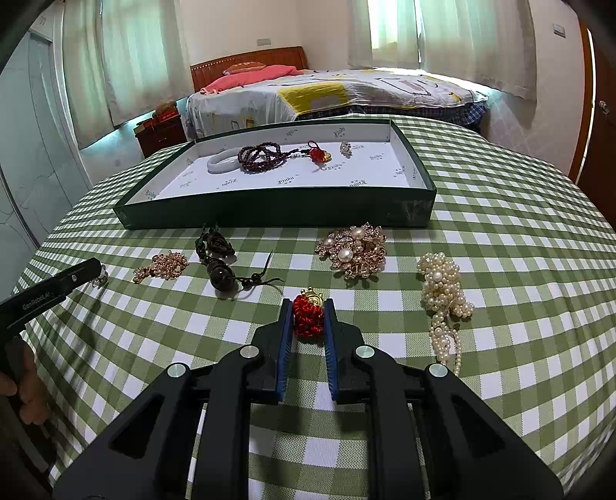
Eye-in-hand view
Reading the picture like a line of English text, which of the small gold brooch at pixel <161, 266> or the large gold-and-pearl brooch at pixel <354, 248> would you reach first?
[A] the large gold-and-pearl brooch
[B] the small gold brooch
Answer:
B
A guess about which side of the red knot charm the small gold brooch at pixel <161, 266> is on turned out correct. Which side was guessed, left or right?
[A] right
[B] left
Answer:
B
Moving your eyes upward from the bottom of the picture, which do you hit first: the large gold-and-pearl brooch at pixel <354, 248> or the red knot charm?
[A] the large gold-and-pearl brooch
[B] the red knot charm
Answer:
A
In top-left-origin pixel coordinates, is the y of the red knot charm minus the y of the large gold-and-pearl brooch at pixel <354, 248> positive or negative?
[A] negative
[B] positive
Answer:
A
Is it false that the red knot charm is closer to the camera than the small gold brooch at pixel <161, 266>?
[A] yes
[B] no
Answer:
A
